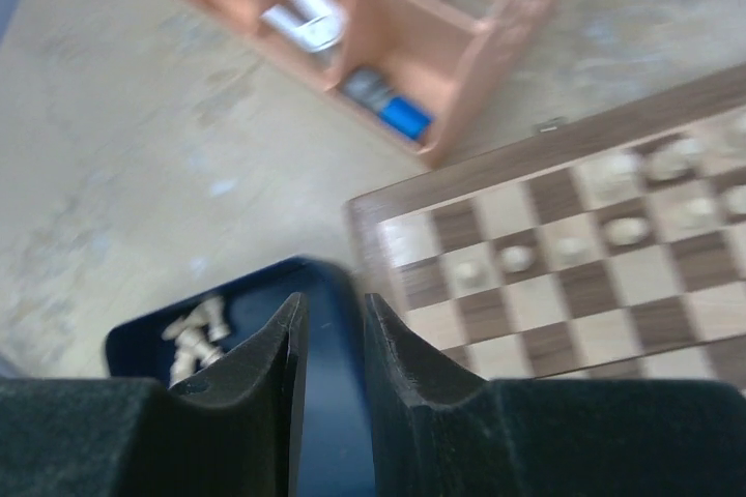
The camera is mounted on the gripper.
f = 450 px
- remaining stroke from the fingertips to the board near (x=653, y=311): 5.2 centimeters.
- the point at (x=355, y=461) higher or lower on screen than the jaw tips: Lower.
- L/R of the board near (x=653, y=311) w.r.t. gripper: Right.
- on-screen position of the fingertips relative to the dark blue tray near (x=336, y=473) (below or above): Above.
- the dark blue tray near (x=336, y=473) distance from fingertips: 22.7 centimeters.
